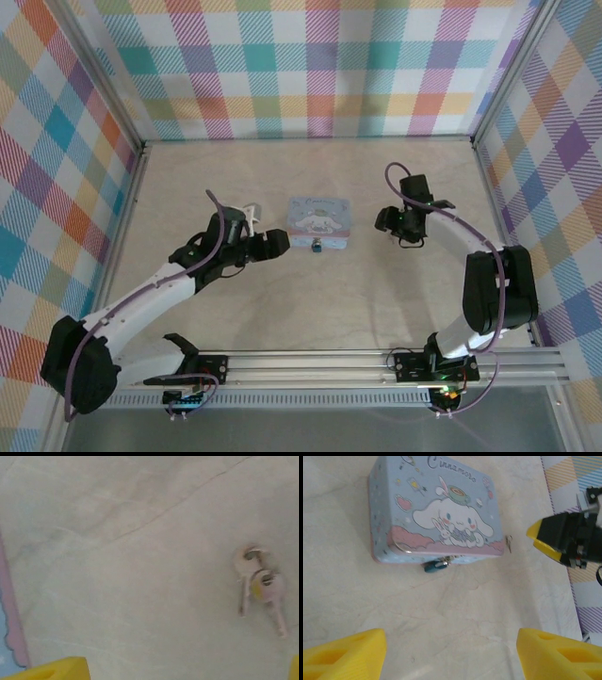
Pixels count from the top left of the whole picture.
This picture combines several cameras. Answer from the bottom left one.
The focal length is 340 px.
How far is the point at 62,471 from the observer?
0.565 ft

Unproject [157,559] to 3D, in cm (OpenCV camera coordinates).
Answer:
(0.4, -0.4, 16.0)

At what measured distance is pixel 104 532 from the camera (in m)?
0.168

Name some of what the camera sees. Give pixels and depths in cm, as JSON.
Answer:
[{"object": "keys", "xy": [261, 589], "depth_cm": 14.3}]

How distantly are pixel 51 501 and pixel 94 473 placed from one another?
1.14 inches

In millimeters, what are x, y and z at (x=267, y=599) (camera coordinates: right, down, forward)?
(51, 13, 143)

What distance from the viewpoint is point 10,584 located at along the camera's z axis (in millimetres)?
194

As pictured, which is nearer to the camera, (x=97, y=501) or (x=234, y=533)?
(x=234, y=533)

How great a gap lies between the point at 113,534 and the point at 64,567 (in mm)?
33

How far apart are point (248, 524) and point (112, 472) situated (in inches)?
2.68

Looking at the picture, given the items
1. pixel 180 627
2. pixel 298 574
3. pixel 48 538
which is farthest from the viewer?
pixel 48 538

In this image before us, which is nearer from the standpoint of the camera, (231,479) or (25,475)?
(231,479)

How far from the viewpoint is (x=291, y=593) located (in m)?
0.139

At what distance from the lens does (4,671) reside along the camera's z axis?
183mm

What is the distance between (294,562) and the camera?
13.7cm

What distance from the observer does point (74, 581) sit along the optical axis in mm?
180

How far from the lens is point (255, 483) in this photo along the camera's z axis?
0.451ft

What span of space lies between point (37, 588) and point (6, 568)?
0.021 metres
